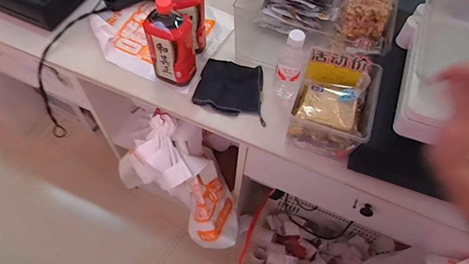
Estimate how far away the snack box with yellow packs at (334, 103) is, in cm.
70.8
